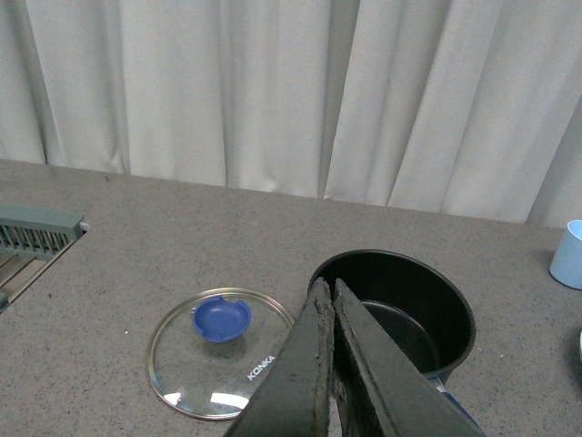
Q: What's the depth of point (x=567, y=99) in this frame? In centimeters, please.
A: roughly 56.5 centimeters
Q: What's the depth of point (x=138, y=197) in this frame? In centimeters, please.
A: roughly 67.6 centimeters
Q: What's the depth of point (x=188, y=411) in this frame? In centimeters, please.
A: roughly 35.0 centimeters
